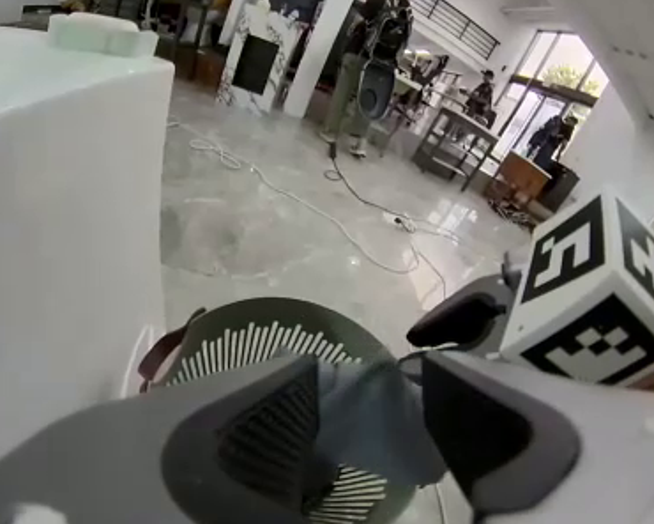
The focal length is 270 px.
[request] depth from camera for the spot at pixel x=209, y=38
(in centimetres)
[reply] The depth is 204.3cm.
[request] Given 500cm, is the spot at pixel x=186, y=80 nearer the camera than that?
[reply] yep
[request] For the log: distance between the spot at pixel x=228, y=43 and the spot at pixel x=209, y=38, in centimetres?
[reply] Straight line: 32.0cm.
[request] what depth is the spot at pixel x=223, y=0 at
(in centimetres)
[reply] Estimated at 172.5cm.
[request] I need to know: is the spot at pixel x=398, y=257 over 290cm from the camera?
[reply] nope
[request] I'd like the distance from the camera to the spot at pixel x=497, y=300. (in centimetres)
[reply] About 16.9cm.
